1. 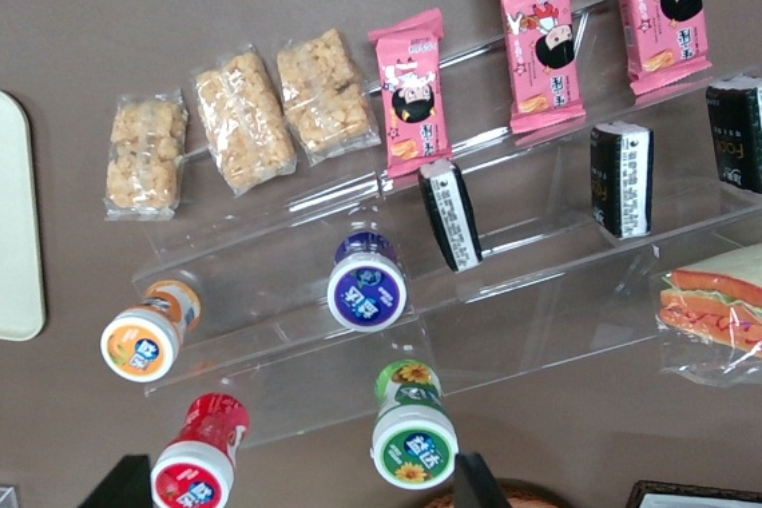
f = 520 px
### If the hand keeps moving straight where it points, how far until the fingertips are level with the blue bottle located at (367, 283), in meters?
Around 0.204 m to go.

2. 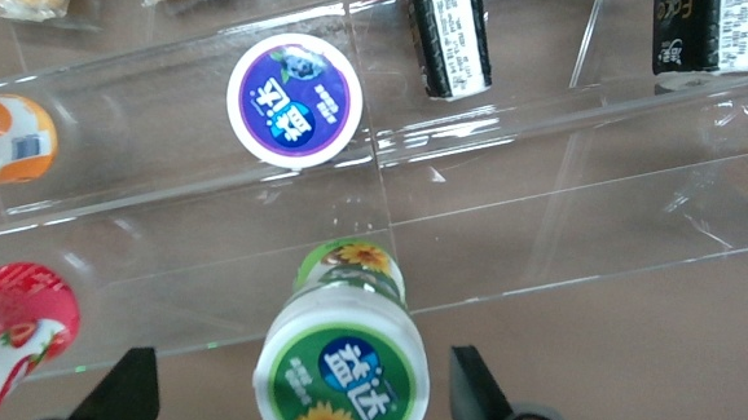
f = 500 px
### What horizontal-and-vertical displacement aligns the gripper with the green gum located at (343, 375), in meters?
0.011 m to the right and 0.006 m down to line up with the green gum located at (343, 375).

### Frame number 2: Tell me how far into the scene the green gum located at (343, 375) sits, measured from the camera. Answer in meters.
Somewhere near 0.152 m.

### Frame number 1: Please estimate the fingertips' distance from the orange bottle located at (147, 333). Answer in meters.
It measures 0.257 m.

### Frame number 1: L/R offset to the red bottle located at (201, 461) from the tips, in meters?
Roughly 0.083 m to the left.

